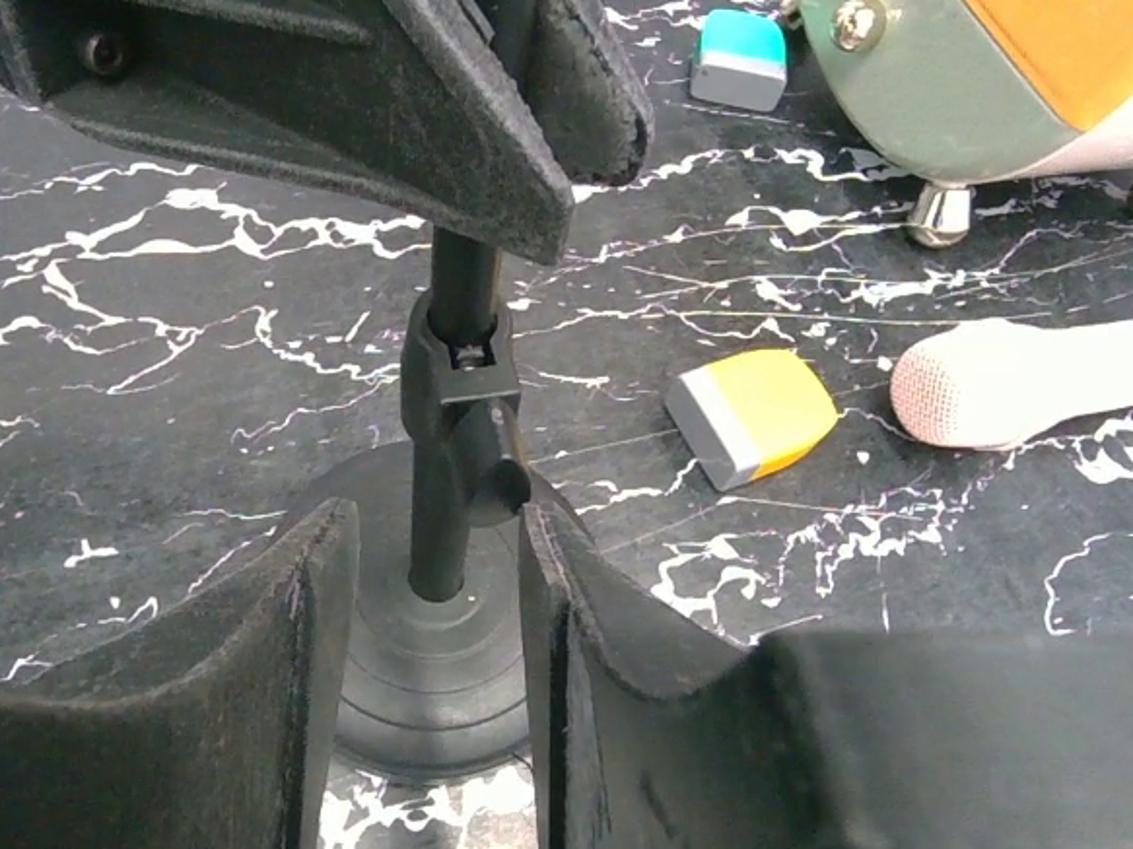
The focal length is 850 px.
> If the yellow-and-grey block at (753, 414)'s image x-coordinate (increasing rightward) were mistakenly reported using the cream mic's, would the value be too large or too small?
too large
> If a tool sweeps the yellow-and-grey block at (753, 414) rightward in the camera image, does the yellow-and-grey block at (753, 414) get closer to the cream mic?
yes
